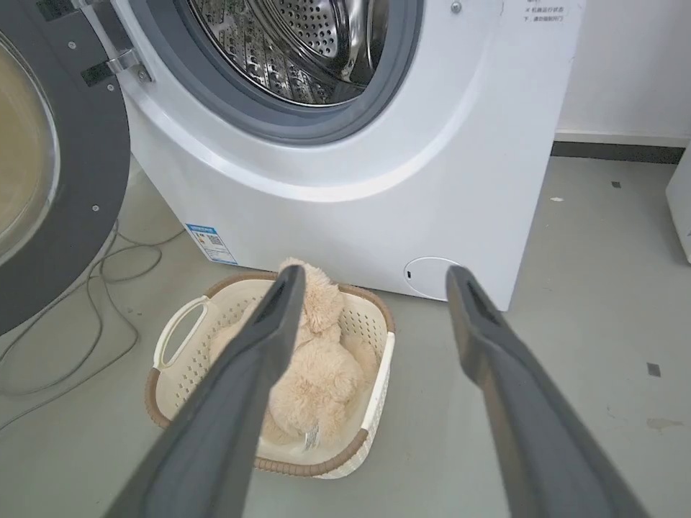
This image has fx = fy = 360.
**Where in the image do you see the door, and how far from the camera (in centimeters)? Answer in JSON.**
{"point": [104, 144], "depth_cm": 47.1}

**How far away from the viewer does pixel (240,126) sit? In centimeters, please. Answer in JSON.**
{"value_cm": 49.4}

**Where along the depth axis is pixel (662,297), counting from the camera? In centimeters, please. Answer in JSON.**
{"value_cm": 55.9}

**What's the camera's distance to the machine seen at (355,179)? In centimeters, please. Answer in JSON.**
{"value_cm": 48.4}

